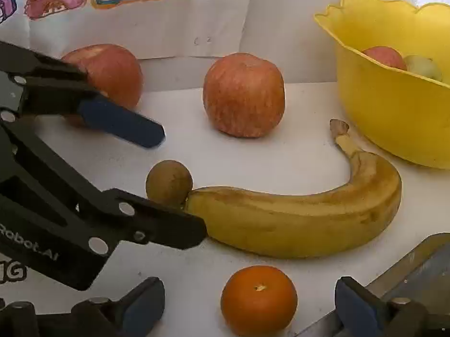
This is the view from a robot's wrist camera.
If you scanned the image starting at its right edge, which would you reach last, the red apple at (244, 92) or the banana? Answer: The red apple.
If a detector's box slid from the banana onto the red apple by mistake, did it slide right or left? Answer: Left.
